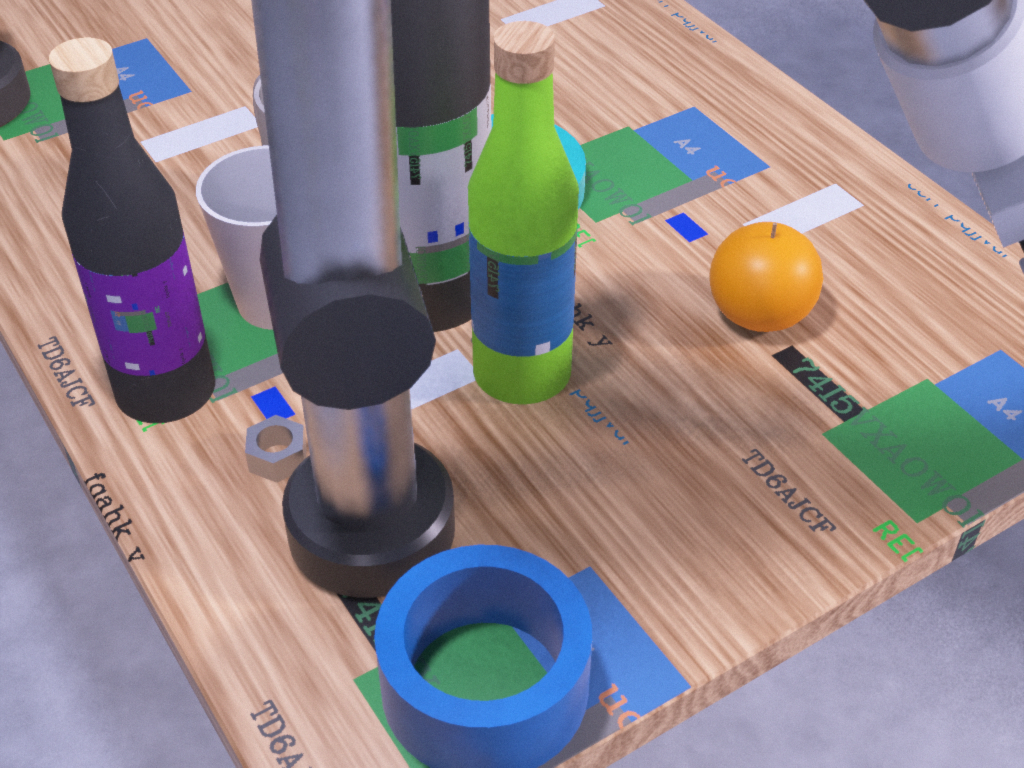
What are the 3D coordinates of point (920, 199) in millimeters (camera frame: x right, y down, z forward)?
(282, -128, 972)

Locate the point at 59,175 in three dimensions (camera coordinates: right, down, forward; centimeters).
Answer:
(-31.9, -14.7, 99.1)

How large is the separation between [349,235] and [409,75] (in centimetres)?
18.9

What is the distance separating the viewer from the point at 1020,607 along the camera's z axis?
146.1 centimetres

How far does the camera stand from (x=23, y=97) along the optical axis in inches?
40.87

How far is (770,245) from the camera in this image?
33.08 inches

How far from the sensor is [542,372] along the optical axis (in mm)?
820

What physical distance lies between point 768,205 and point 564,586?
0.390 meters

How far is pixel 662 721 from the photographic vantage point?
704 mm

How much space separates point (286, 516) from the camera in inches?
28.94

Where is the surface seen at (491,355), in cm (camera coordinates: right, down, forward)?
(-1.2, -1.7, 81.5)

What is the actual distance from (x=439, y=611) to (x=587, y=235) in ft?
1.090

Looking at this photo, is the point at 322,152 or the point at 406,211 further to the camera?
the point at 406,211

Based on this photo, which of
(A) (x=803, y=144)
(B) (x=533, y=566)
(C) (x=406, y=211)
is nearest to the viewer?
(B) (x=533, y=566)

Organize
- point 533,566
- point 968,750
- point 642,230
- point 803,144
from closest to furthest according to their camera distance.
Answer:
point 533,566 → point 642,230 → point 803,144 → point 968,750

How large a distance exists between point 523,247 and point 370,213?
0.179 meters

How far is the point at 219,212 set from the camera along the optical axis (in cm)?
86.0

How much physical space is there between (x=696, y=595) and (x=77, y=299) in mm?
441

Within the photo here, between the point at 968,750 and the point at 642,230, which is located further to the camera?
the point at 968,750

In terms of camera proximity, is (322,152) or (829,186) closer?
(322,152)

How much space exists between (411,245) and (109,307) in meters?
0.177

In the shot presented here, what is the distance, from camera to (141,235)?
2.394 ft

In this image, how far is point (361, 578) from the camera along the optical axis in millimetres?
722
